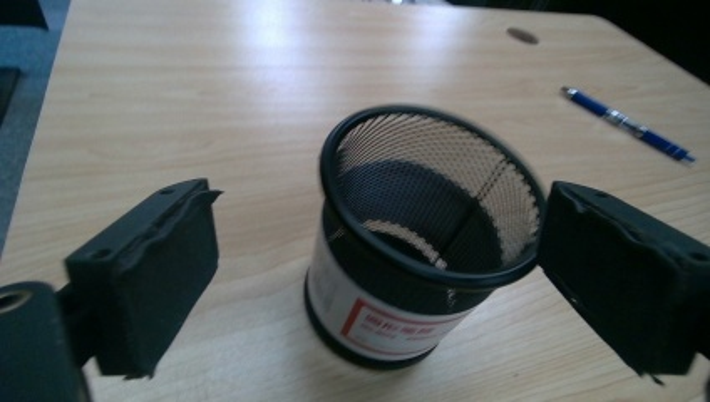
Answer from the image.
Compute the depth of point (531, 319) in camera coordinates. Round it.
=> 22 cm
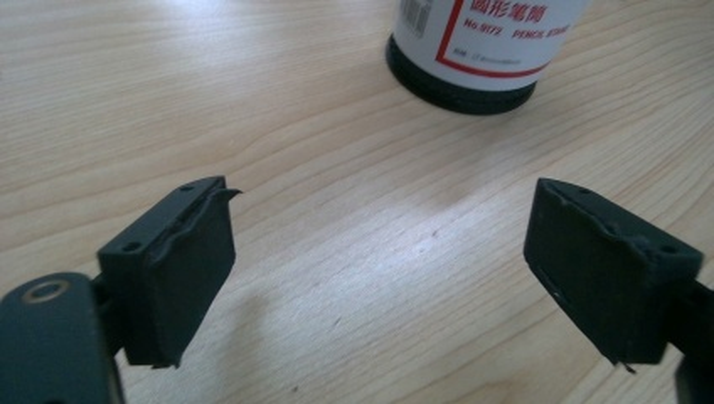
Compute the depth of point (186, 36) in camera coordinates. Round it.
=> 19 cm
